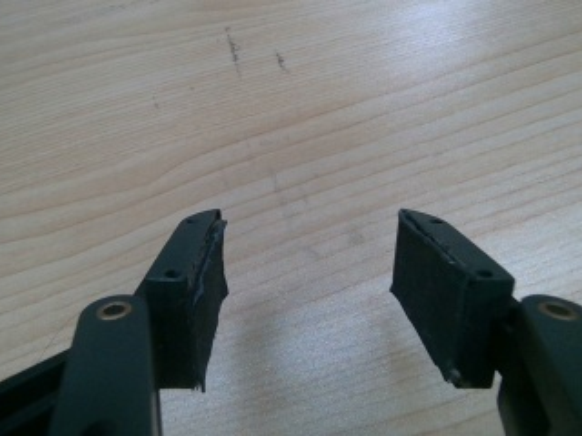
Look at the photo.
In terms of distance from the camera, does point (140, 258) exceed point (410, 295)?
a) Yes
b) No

a

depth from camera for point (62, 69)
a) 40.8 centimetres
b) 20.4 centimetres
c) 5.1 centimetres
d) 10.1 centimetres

b

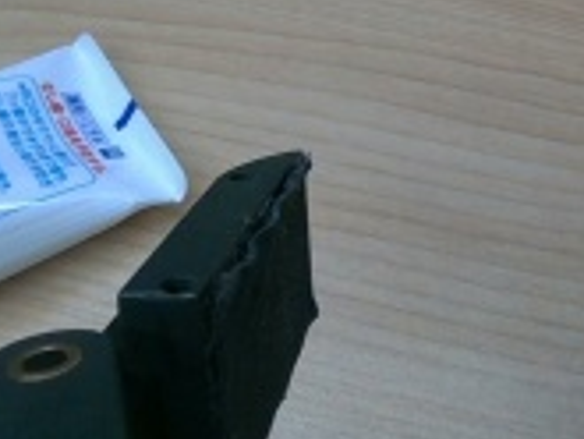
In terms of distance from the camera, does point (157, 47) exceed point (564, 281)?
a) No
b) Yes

b

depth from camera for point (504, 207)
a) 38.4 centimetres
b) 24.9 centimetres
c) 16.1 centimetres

c

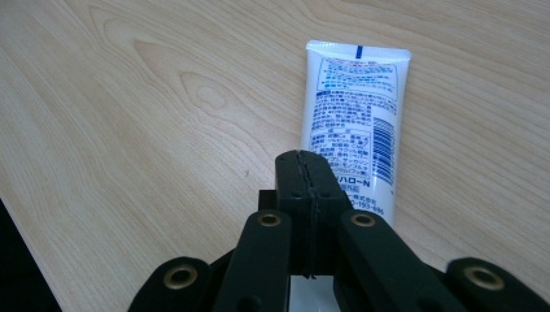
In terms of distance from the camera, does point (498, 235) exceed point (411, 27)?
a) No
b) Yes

a

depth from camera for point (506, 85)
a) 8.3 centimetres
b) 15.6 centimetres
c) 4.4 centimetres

b

